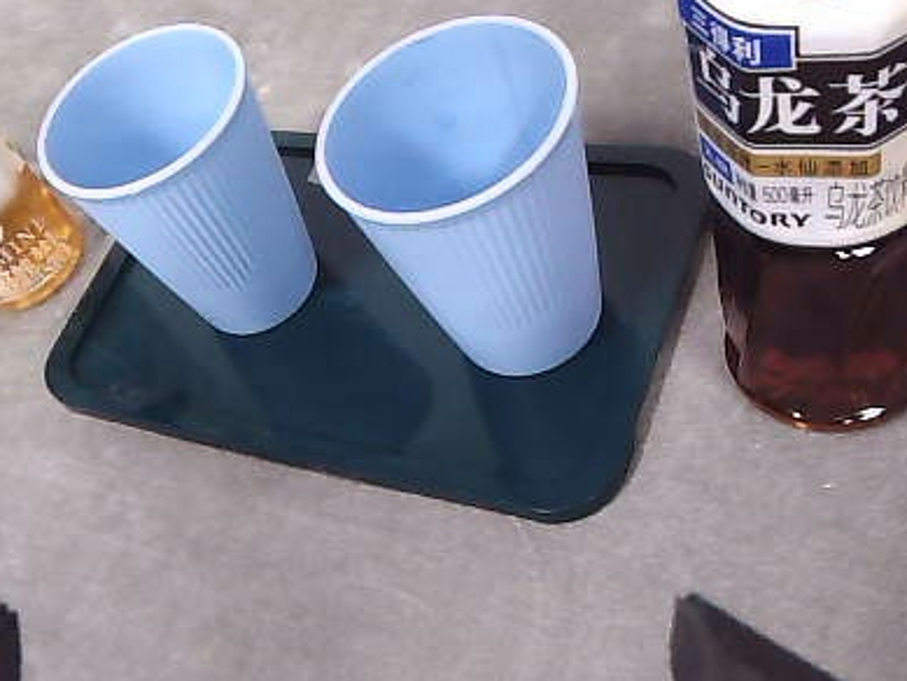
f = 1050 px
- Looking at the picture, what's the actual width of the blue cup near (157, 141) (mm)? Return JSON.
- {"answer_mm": 72}
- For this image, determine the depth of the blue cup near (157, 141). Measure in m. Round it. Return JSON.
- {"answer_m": 0.42}
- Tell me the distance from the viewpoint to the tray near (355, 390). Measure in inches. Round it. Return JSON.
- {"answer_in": 16}
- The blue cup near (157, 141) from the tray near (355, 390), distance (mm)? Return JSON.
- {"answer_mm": 128}
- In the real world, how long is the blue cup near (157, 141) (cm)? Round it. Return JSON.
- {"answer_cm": 12}
